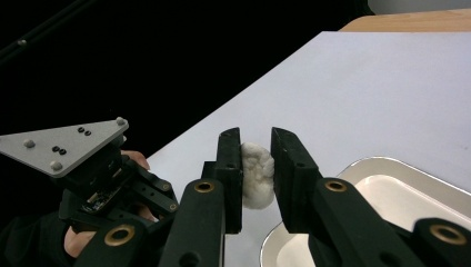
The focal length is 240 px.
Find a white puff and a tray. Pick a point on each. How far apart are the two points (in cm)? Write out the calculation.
White puff: at (257, 159), depth ≈ 9.6 cm
Tray: at (408, 195), depth ≈ 19.8 cm
Difference across the image ≈ 14.0 cm
Depth difference = 19.8 - 9.6 = 10.2 cm
Distance = sqrt(difference across the image^2 + depth difference^2) = sqrt(14.0^2 + 10.2^2) = 17.3 cm
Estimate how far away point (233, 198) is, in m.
0.077
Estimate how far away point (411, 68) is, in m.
0.310
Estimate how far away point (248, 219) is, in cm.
26.6
